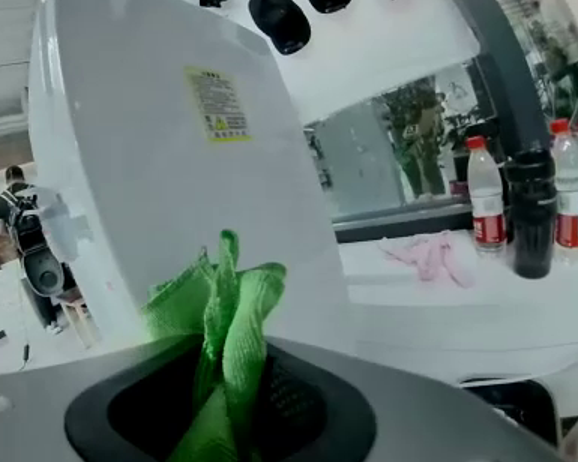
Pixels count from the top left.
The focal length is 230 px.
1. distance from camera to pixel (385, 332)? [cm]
It's about 34.9 centimeters away.
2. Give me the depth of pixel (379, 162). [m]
The depth is 0.710 meters.
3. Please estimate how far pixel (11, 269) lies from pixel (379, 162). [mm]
Best guess: 3269 millimeters.
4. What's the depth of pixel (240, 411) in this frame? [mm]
78 millimeters or so.
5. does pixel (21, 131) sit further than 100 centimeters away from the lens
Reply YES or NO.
YES.
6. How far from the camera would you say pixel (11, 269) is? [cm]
It's 124.1 centimeters away.
